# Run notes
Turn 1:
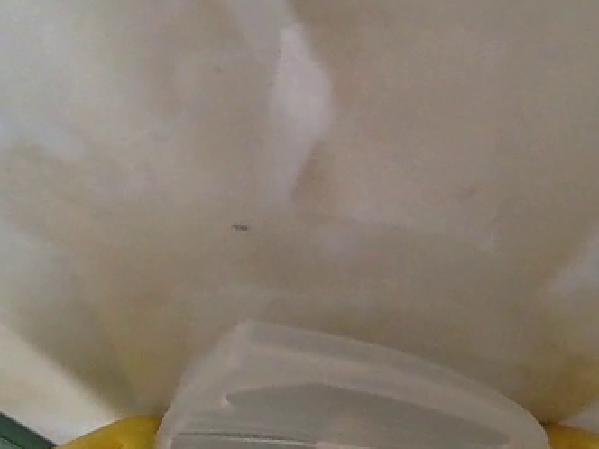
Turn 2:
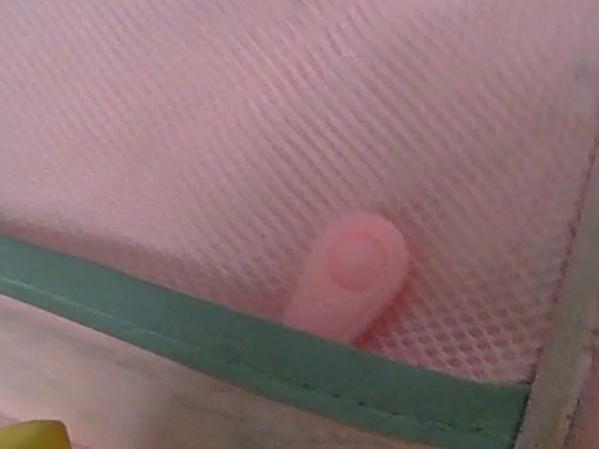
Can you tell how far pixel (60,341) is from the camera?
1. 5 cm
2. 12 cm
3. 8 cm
2.
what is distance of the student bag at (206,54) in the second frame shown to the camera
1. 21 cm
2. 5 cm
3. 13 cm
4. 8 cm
3.
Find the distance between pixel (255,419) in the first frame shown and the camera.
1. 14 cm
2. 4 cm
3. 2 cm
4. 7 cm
4.
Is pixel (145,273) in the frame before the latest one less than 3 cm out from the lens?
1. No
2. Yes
1.
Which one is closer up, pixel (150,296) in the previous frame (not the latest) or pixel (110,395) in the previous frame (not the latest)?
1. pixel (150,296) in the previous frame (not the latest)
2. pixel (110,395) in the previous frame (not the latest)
1.
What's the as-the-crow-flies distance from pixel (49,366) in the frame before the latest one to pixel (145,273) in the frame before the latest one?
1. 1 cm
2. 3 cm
2.
